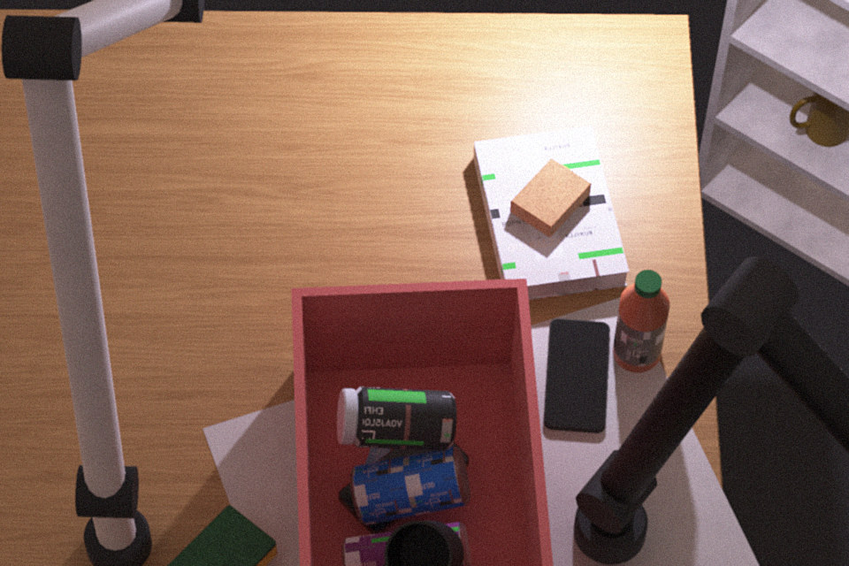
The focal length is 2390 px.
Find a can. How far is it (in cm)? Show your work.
Position in the image: (409, 485)
Edge pixels: (352, 496), (467, 474)
Size in the image = sqrt((467 - 352)^2 + (496 - 474)^2) = 117 px
Real size ≈ 12.8 cm
Depth = focal length * real size / size in the image = 2390 * 12.8 / 117 = 261.5 cm
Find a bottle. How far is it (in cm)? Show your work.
Position in the image: (641, 323)
Edge pixels: (618, 317), (666, 325)
Size in the image = sqrt((666 - 618)^2 + (325 - 317)^2) = 49 px
Real size ≈ 5.5 cm
Depth = focal length * real size / size in the image = 2390 * 5.5 / 49 = 268.3 cm
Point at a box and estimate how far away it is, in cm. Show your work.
Position in the image: (550, 197)
Edge pixels: (527, 222), (573, 172)
Size in the image = sqrt((573 - 527)^2 + (222 - 172)^2) = 68 px
Real size ≈ 8.5 cm
Depth = focal length * real size / size in the image = 2390 * 8.5 / 68 = 298.8 cm
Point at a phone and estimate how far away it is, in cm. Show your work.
Position in the image: (577, 376)
Edge pixels: (547, 374), (607, 377)
Size in the image = sqrt((607 - 547)^2 + (377 - 374)^2) = 60 px
Real size ≈ 6.9 cm
Depth = focal length * real size / size in the image = 2390 * 6.9 / 60 = 274.9 cm
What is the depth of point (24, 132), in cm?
294.9
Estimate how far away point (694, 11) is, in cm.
416.2
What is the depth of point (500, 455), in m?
2.71
